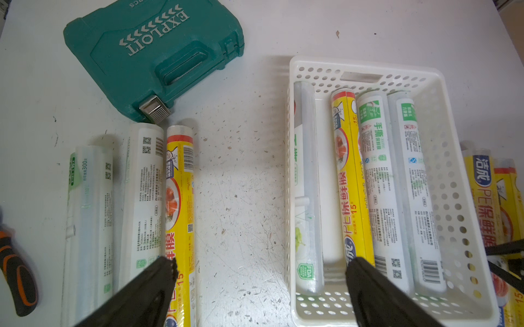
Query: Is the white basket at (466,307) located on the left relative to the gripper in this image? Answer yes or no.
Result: no
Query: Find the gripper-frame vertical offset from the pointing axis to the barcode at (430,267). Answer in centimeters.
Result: down 15.3 centimeters
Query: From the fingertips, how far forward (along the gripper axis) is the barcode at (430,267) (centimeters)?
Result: 10.5 centimeters
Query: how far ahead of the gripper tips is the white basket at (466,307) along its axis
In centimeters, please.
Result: 6.7 centimeters
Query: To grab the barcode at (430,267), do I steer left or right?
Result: right
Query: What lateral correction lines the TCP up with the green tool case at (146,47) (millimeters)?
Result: left 186 millimeters
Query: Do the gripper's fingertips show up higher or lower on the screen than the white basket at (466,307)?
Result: higher
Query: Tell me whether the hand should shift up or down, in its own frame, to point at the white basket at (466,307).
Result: down
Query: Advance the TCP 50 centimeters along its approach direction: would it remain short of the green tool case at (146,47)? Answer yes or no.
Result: no
